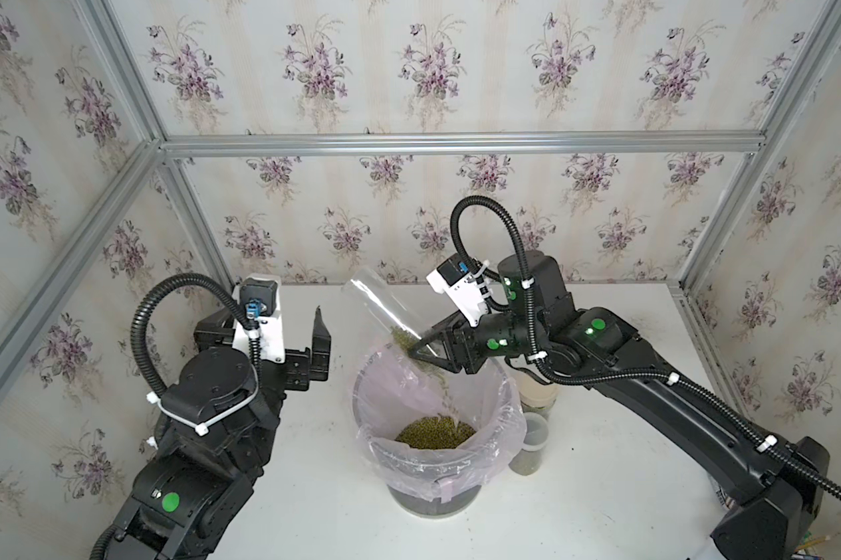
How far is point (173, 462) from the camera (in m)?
0.430
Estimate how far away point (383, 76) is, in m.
0.903
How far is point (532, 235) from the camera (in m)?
1.187
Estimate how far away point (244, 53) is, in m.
0.860
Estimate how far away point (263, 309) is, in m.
0.466
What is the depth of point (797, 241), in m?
0.946
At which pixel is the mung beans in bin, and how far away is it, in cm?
(439, 432), 93.0 cm
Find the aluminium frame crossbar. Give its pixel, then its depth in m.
(633, 140), 0.971 m
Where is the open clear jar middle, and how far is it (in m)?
(536, 426), 0.878 m
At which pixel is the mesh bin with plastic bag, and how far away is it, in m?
(395, 388), 0.828 m
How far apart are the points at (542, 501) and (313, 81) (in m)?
0.883
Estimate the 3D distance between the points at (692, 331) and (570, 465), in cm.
49.6
